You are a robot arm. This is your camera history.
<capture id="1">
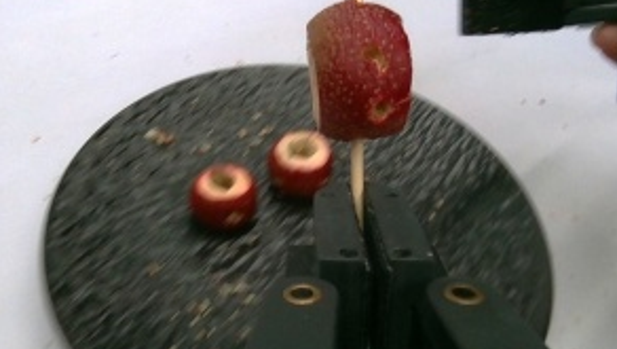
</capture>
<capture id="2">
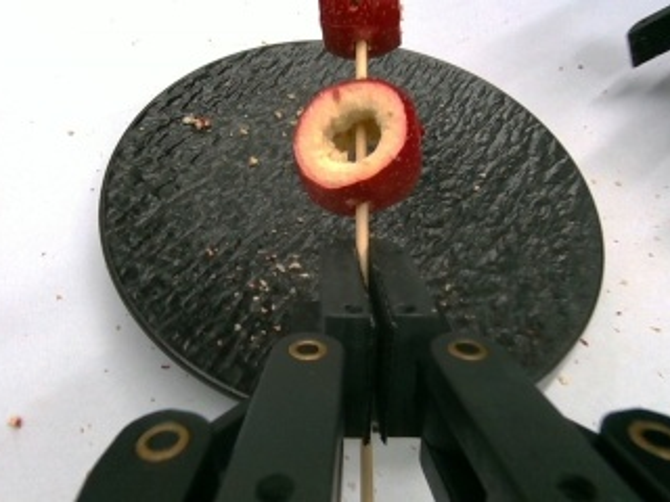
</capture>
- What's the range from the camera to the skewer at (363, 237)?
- 98 mm
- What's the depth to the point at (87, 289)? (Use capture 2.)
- 178 mm
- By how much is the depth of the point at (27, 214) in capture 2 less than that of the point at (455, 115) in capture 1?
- 103 mm
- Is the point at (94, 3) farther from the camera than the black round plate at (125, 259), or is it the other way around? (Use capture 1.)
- the point at (94, 3)
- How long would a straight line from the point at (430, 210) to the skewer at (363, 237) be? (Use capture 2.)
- 118 mm
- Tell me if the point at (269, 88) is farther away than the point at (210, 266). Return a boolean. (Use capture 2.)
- true
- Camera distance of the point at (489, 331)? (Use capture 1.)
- 61 mm
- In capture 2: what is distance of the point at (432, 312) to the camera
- 77 mm
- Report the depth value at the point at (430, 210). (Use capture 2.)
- 209 mm
